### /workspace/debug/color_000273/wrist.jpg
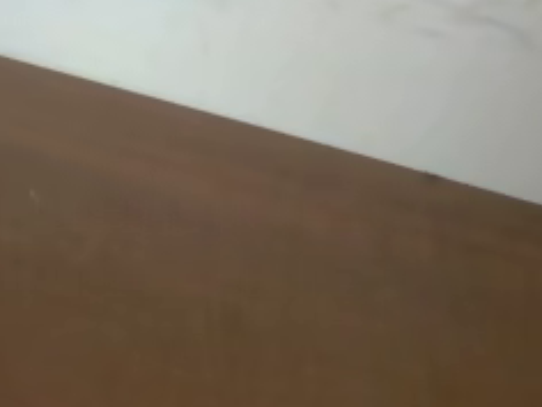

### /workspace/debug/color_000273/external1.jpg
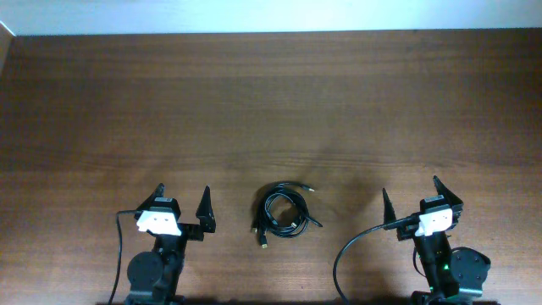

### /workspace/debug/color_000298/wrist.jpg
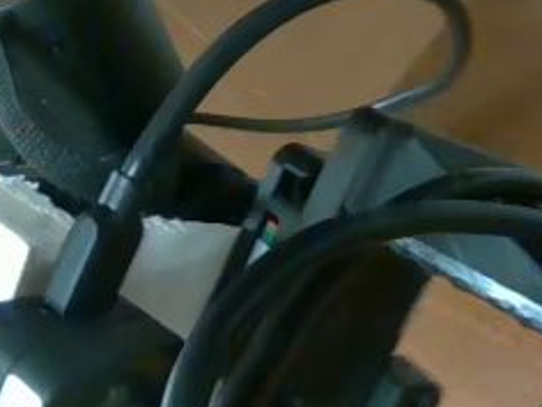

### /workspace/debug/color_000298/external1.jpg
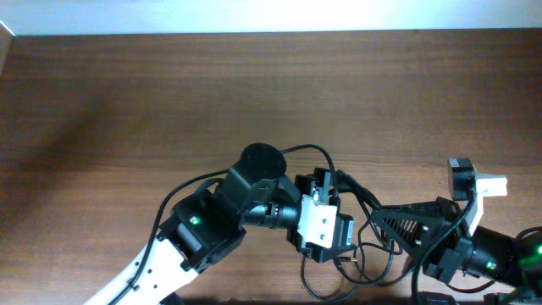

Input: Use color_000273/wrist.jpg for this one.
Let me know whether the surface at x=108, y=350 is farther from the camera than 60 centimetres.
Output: no
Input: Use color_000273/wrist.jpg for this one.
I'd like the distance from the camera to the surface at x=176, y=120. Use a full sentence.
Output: Seen from the camera, the surface at x=176, y=120 lies at a depth of 60.7 centimetres.
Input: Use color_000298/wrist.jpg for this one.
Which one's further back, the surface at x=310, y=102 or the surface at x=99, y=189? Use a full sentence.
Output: Given the surface at x=310, y=102 and the surface at x=99, y=189, the farther one from the lens is the surface at x=310, y=102.
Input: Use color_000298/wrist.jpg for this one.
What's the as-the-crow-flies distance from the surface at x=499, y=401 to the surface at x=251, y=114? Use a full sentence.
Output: In the real scene, the surface at x=499, y=401 and the surface at x=251, y=114 are separated by 53.6 centimetres, point to point.
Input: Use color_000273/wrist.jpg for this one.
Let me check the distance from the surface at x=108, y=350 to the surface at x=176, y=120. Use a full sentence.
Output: Going straight from the surface at x=108, y=350 to the surface at x=176, y=120 covers 28.3 centimetres.
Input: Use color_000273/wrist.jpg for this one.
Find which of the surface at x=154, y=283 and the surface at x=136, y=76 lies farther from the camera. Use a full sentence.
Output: Comparing the surface at x=154, y=283 with the surface at x=136, y=76, the object at greater depth is the surface at x=136, y=76.
